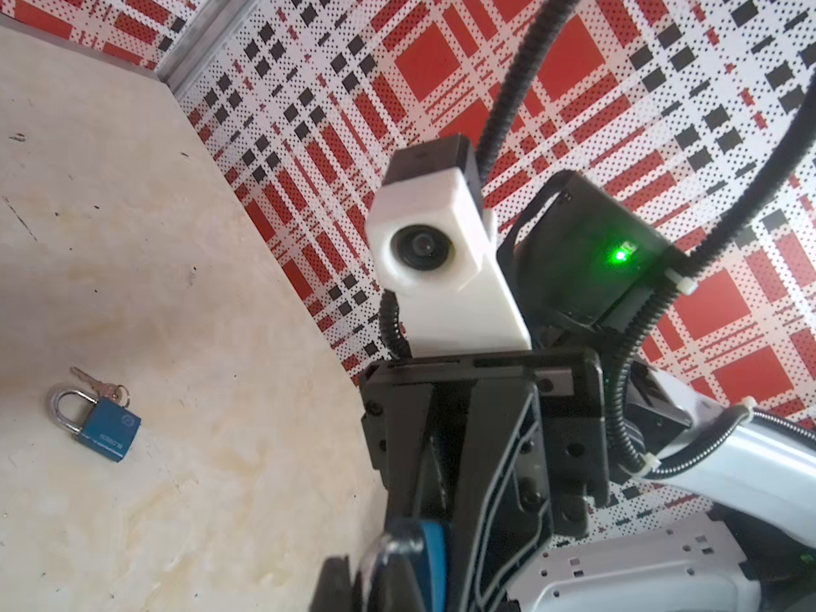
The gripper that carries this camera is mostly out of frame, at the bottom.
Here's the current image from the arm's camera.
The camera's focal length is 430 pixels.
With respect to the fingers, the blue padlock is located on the left.
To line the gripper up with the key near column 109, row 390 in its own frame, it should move 8.1 in left and 4.2 in down.
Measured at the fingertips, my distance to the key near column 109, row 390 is 13.1 in.
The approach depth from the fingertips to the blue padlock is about 8.0 in.
